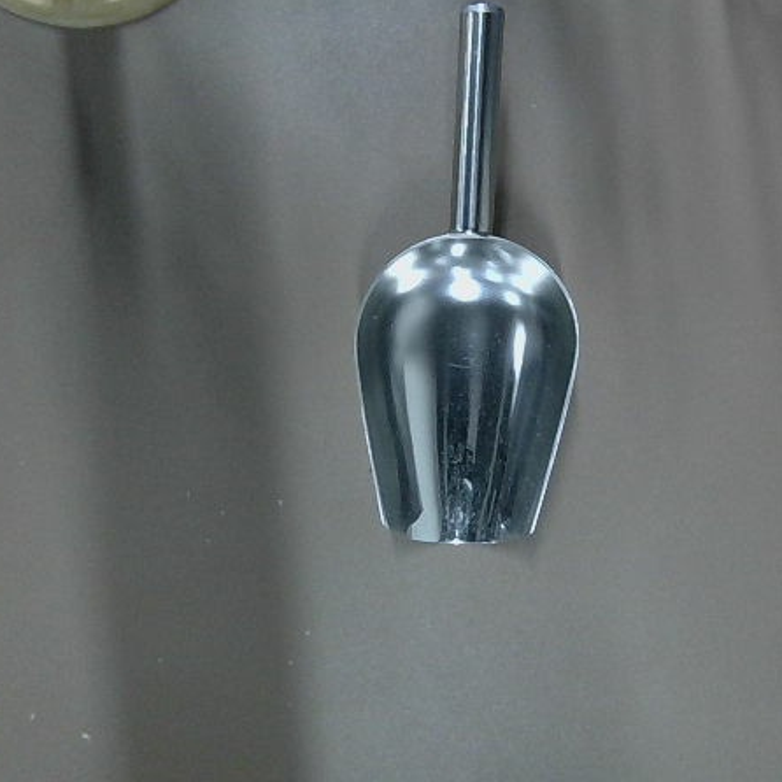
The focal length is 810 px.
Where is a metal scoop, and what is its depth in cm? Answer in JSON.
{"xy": [467, 334], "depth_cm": 35.6}
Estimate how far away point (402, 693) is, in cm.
39.0
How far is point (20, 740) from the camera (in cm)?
38.0
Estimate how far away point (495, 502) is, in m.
0.374
